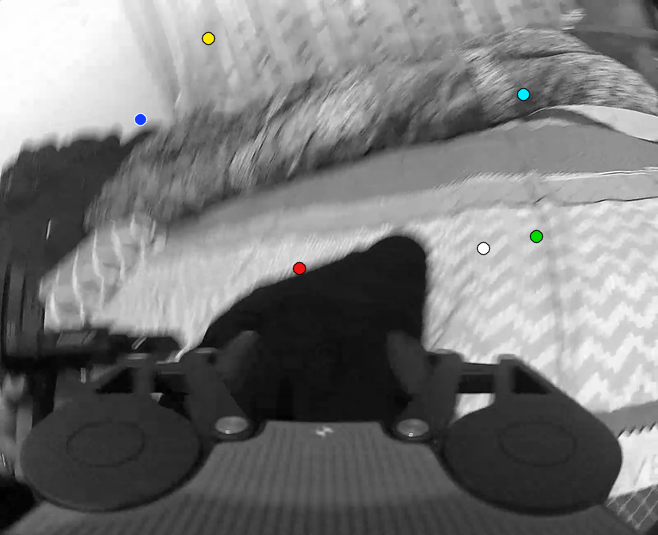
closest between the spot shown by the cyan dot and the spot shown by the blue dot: The spot shown by the cyan dot.
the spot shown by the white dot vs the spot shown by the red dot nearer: The spot shown by the white dot.
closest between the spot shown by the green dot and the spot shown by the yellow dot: The spot shown by the green dot.
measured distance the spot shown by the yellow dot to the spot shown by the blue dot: 520 millimetres.
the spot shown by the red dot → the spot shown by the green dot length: 288 millimetres.
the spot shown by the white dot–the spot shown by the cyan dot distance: 458 millimetres.
